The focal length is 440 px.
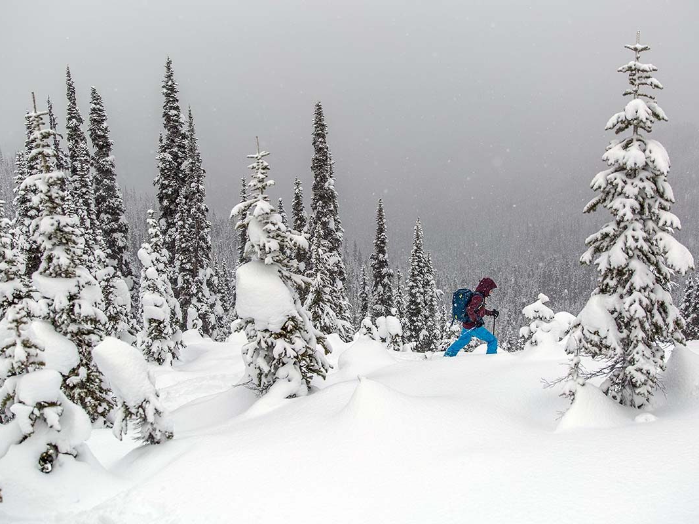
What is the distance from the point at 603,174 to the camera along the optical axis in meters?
8.27

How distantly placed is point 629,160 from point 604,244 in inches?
63.5

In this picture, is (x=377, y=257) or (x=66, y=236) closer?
(x=66, y=236)

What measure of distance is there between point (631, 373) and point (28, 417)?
10209 millimetres

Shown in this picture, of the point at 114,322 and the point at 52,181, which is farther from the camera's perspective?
the point at 114,322

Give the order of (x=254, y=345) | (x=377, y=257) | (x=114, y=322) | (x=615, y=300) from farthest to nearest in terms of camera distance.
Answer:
(x=377, y=257) > (x=114, y=322) > (x=254, y=345) > (x=615, y=300)

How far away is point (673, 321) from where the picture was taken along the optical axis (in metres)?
7.92

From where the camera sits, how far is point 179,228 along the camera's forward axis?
1238 inches

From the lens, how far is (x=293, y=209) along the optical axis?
1410 inches

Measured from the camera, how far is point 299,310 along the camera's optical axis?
11.7m

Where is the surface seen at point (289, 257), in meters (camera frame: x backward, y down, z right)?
(-12.18, -0.11, -1.64)

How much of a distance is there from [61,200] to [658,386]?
50.2ft

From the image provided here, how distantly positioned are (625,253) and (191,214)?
29017 millimetres

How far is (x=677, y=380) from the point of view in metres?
8.28

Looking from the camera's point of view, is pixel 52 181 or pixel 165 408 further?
pixel 52 181

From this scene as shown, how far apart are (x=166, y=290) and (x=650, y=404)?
24345 mm

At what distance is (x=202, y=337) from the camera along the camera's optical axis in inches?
1309

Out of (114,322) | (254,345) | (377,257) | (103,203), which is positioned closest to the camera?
(254,345)

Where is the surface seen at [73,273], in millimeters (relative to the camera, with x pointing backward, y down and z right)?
(-12848, 332, -7918)

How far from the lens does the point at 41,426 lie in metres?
7.38

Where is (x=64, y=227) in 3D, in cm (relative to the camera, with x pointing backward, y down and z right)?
(-1259, -96, -802)

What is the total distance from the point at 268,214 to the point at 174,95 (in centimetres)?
2530

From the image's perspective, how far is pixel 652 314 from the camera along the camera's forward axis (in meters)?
7.92
